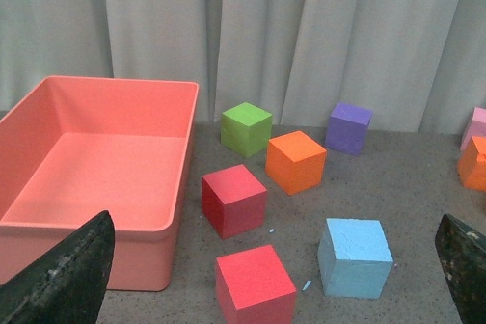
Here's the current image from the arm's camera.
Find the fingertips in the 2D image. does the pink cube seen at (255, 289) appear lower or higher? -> lower
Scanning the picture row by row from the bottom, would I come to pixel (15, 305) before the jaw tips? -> yes
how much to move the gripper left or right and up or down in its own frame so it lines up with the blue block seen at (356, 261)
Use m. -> right: 0.111 metres / down: 0.219 metres
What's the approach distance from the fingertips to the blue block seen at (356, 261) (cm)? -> ~20.2 centimetres
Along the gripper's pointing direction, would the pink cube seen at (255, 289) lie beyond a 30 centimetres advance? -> no
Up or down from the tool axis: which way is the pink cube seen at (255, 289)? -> down
